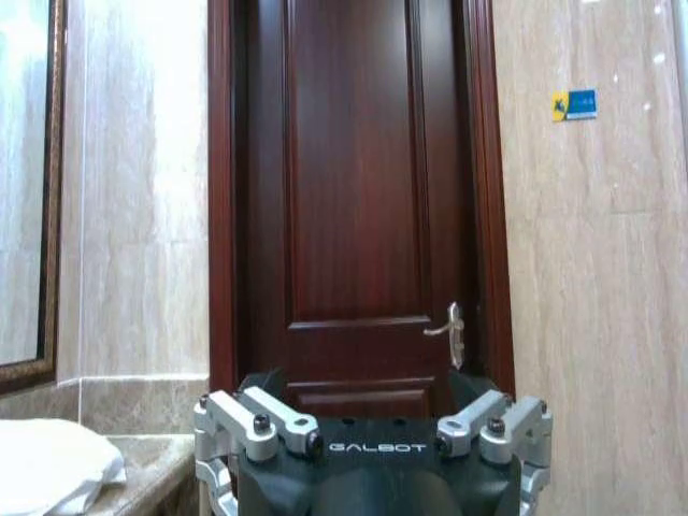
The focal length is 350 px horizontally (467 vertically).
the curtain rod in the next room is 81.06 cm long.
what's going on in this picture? a robot gripper is facing a dark reddish-brown wooden door set between beige stone-look walls, with a mirror and a counter with white cloth on the left.
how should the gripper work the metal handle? hold the lever near its free end and press it down gently before moving the door.
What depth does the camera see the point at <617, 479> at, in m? approx. 0.888 meters
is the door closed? yes, it's shut
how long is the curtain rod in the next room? 81.06 cm
